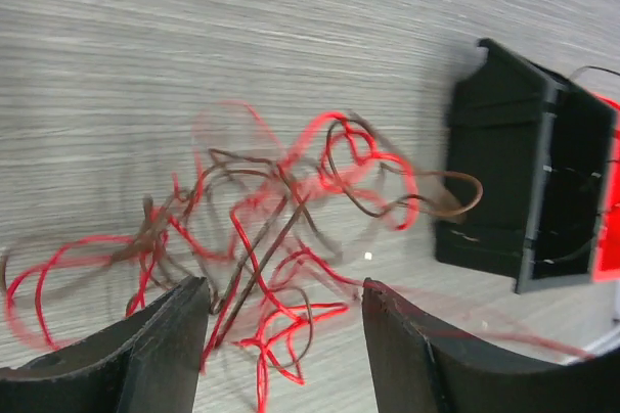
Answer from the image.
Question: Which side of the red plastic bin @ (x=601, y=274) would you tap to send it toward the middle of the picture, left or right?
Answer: Right

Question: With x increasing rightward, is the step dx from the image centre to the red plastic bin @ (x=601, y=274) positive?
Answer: Yes

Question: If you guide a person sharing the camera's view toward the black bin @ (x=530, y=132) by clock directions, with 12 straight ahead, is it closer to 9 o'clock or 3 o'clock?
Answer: 3 o'clock

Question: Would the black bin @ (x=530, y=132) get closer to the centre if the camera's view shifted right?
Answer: Yes

